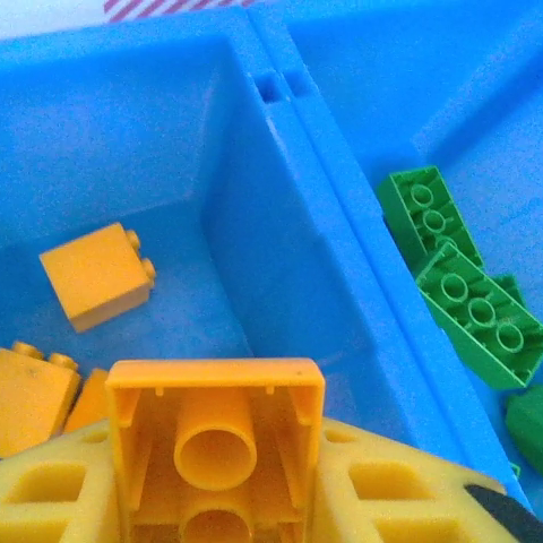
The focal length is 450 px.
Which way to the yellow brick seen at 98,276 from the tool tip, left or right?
left
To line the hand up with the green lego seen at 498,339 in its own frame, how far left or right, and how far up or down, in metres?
right 0.127; down 0.041
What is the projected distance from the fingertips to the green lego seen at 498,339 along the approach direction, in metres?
0.095
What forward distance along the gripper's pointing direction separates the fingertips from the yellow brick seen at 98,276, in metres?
0.104
